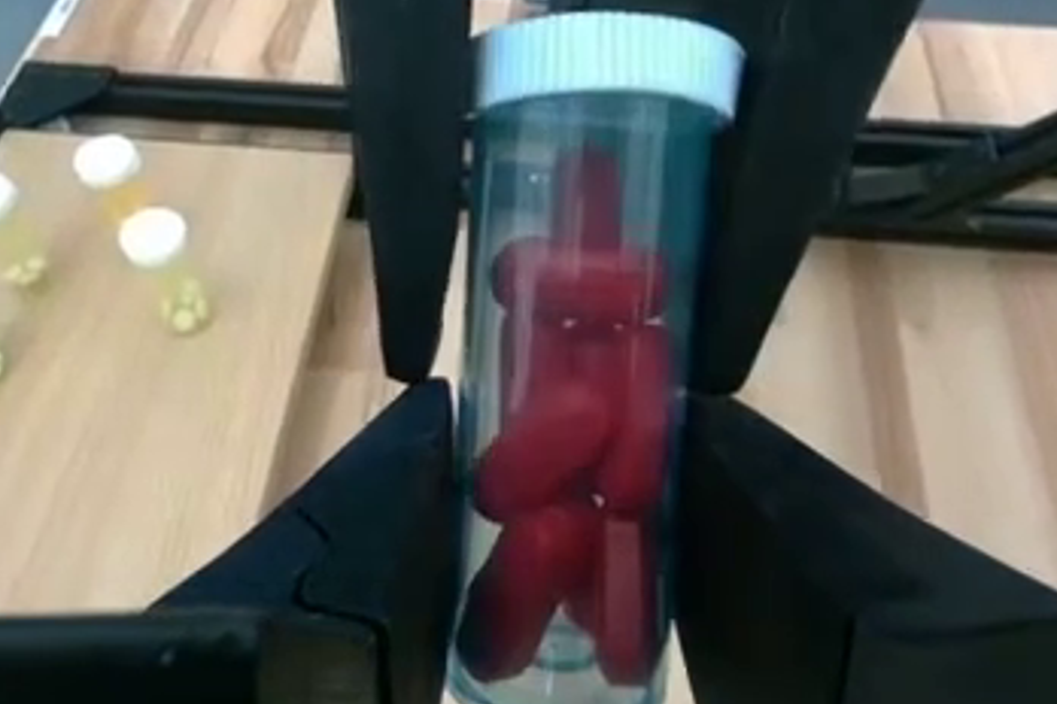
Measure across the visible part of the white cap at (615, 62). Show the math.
Physical size ≈ 2.3 cm
Edge pixels: (481, 57), (739, 67)
Apparent size = √((739 − 481)² + (67 − 57)²) = 258 px
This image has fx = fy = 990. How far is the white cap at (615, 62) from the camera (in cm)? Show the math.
Depth = focal length × physical size / apparent size = 990 × 2.3 / 258 = 8.8 cm
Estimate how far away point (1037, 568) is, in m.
0.41
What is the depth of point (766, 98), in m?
0.09
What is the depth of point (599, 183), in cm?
8.5
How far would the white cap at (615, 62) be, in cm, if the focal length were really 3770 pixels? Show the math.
Depth = focal length × physical size / apparent size = 3770 × 2.3 / 258 = 33.6 cm
